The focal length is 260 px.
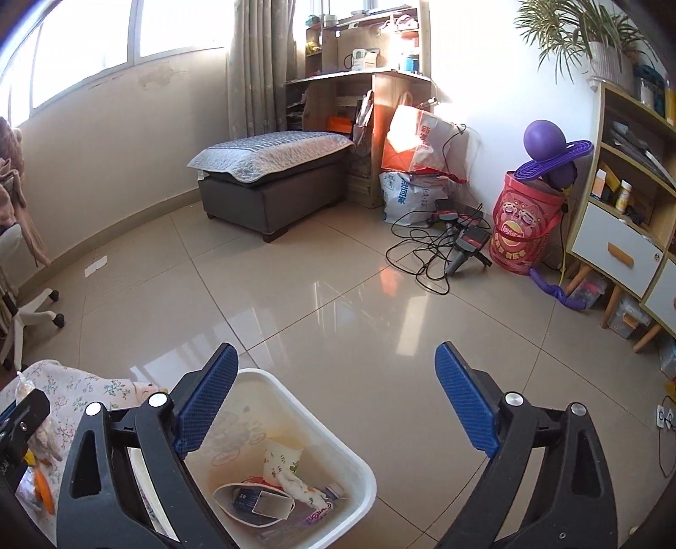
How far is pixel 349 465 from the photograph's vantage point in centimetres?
21.1

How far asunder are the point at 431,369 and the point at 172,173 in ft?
5.705

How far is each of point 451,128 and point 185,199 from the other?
1606 millimetres

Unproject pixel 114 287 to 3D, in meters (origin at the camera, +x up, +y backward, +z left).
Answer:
(-0.050, -0.821, 0.975)

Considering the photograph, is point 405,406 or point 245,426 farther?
point 405,406

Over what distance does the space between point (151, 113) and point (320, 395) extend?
1724mm

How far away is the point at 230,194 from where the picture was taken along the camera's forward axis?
1.012 m

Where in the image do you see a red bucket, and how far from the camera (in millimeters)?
(524, 223), 736 millimeters

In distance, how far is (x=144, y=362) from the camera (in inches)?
22.30

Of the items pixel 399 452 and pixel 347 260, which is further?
pixel 347 260

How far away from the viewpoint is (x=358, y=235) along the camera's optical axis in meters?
1.068

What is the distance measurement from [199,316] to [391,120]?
45.03 inches

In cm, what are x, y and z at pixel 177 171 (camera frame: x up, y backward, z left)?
(67.9, -135.2, 103.7)

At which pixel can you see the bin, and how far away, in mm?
(359, 469), 197 mm

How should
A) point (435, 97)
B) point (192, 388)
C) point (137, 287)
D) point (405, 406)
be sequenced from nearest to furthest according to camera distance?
point (192, 388) < point (405, 406) < point (137, 287) < point (435, 97)

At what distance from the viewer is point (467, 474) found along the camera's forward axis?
1.186ft

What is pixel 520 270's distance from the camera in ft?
2.740

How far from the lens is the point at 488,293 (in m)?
0.772

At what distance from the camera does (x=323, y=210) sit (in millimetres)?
1279
